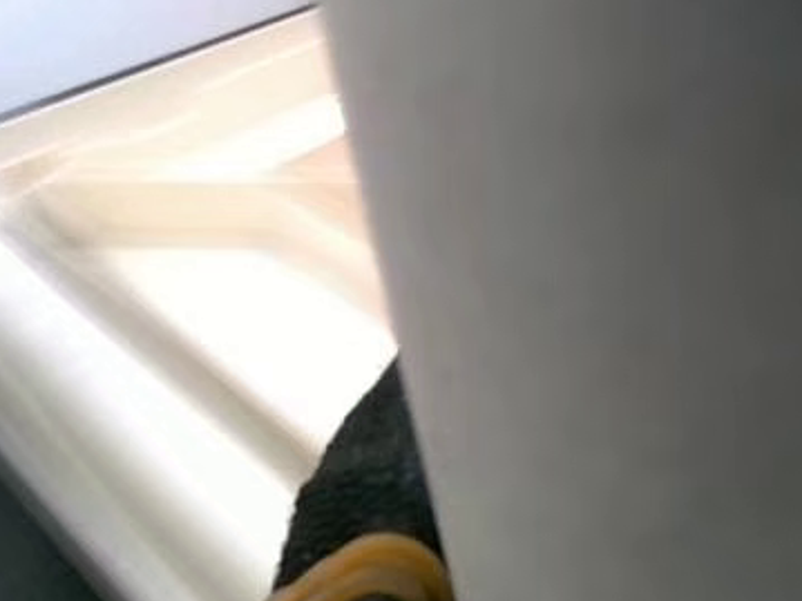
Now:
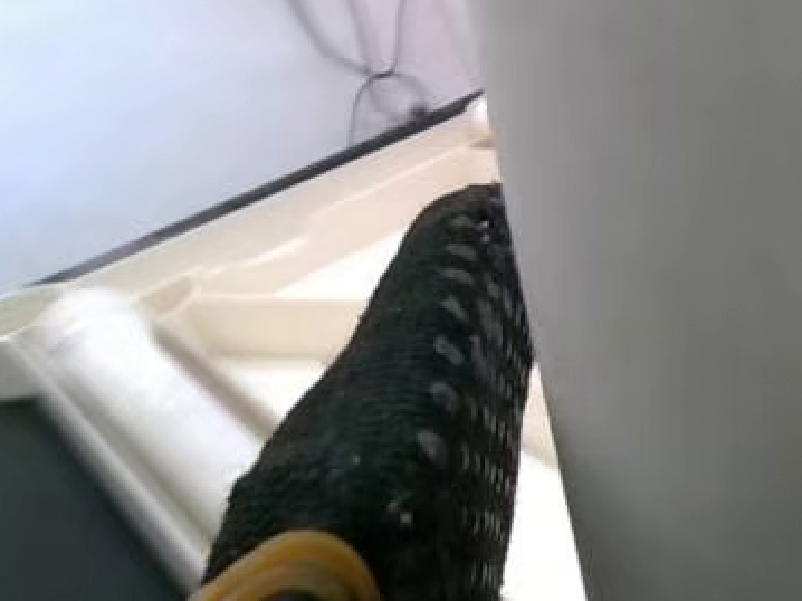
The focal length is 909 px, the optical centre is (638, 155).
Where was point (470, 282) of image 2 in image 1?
on the gripper
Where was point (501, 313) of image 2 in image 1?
on the gripper
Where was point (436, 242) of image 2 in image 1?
on the gripper
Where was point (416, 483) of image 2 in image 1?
on the gripper
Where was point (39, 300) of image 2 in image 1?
out of view
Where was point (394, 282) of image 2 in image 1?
on the gripper
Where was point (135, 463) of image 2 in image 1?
out of view
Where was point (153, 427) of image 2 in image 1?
out of view
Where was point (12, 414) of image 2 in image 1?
out of view
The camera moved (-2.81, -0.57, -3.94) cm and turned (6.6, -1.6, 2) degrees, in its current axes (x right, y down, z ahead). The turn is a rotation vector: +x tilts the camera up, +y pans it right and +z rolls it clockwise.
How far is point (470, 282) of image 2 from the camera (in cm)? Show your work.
In image 1: it moves with the camera, so can't triangulate
Depth ≈ 7.3 cm
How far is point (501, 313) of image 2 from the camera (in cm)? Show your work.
In image 1: it moves with the camera, so can't triangulate
Depth ≈ 7.5 cm
